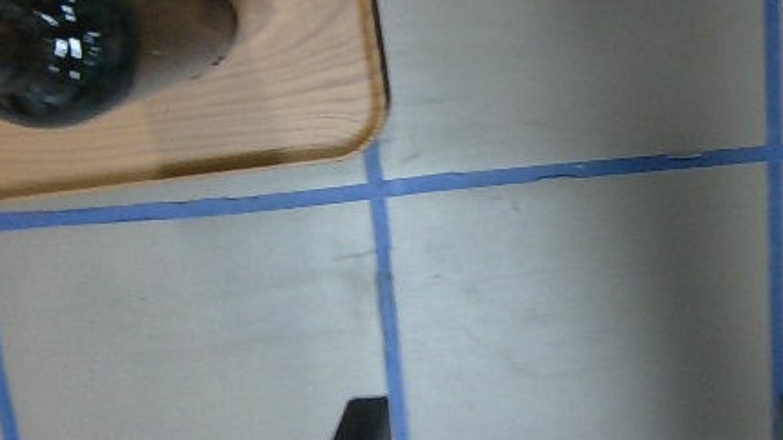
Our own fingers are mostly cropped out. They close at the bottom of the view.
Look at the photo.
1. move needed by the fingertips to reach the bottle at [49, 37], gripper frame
Left: 0.184 metres / up: 0.076 metres / forward: 0.159 metres
